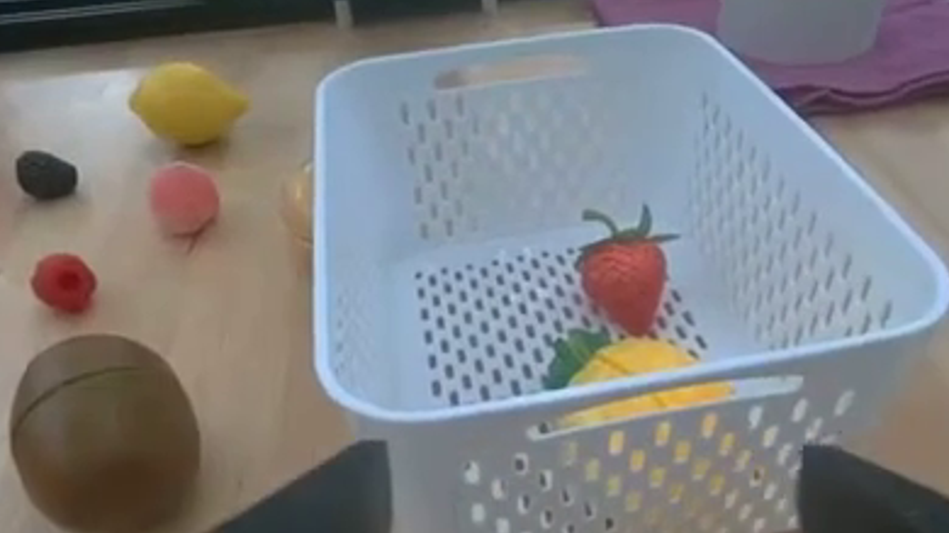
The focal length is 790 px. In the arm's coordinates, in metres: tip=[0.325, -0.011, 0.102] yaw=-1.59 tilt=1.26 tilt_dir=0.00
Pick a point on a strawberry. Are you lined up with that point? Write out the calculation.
Strawberry: at (626, 271)
Where the gripper would land if it went straight down: below the picture
Offset right in the picture ≈ 0.020 m
Offset up in the picture ≈ 0.177 m
Picture right, in the arm's axes = (cos(yaw), sin(yaw)) = (cos(-1.59), sin(-1.59)) = (-0.019, -1.000)
Picture up, in the arm's axes = (-sin(yaw), cos(yaw)) = (1.000, -0.019)
Move = offset right × picture right + offset up × picture up = 0.020 × (-0.019, -1.000) + 0.177 × (1.000, -0.019) = (0.177, -0.023) m
Goal = tip + move = (0.325, -0.011) + (0.177, -0.023) = (0.502, -0.034) m
Distance to move = √(0.177² + (-0.023)²) = 0.178 m
Lined up (within 0.02 m)? 0.178 ≥ 0.02, so no
